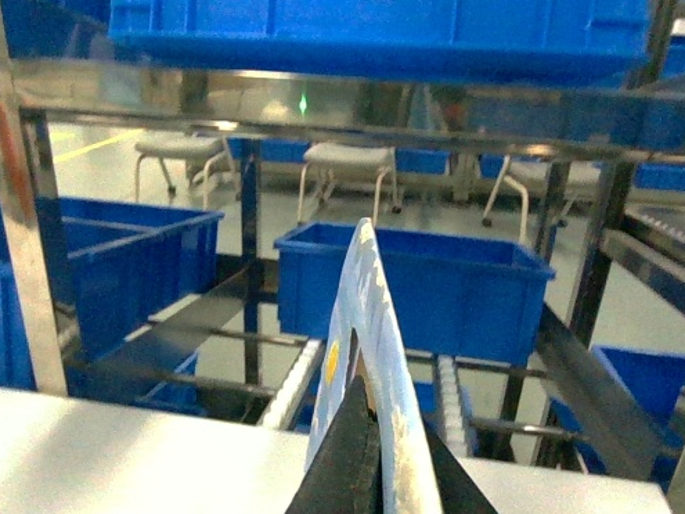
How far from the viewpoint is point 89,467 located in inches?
19.43

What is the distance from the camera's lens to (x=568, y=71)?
0.423 m

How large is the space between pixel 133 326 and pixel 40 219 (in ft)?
1.468

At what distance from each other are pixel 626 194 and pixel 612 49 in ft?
2.328

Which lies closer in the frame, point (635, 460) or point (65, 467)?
point (65, 467)

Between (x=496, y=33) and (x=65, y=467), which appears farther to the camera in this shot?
(x=65, y=467)

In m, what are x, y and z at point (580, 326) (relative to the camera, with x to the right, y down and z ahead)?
(0.483, 0.141, 1.137)

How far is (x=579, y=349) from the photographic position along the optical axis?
2.898 feet

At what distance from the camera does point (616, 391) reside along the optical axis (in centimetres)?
72.9

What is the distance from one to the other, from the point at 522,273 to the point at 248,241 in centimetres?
62.2

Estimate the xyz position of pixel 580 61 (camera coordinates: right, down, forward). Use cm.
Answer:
(17.1, -14.0, 40.4)

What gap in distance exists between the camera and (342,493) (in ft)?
0.224

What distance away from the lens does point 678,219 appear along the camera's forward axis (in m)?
1.159

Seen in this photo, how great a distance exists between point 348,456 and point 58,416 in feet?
1.881

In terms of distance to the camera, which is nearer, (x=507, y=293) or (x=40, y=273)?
(x=40, y=273)

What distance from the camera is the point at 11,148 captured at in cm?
48.5

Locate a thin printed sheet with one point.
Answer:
(361, 295)

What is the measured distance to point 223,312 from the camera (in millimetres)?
1120
